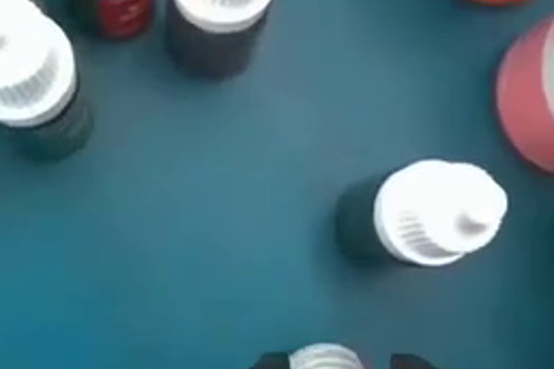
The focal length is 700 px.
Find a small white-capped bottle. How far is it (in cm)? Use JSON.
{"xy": [421, 215], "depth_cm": 11.1}
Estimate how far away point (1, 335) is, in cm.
14.1
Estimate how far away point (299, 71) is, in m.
0.150
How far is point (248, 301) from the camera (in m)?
0.148
